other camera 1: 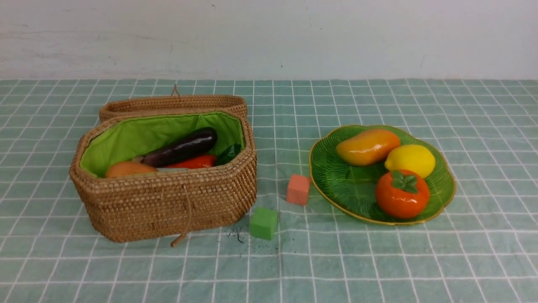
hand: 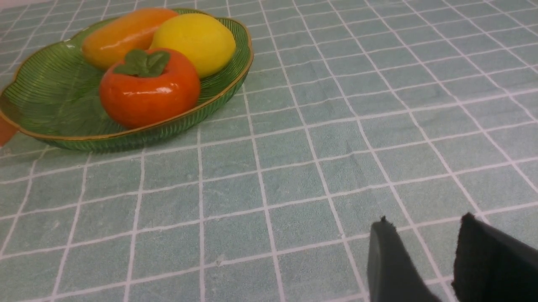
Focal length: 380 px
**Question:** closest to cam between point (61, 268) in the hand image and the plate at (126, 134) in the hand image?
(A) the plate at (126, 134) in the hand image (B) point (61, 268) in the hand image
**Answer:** B

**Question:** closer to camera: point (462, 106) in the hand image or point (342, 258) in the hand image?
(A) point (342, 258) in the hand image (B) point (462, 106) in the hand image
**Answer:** A

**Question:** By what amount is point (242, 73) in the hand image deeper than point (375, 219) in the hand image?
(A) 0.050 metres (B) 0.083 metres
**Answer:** B

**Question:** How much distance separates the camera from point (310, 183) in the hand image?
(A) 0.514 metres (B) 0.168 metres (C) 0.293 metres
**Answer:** C

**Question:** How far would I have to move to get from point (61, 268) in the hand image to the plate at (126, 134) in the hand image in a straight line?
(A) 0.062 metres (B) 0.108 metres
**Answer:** B

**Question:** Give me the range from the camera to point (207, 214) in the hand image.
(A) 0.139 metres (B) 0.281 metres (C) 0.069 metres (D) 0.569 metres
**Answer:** B

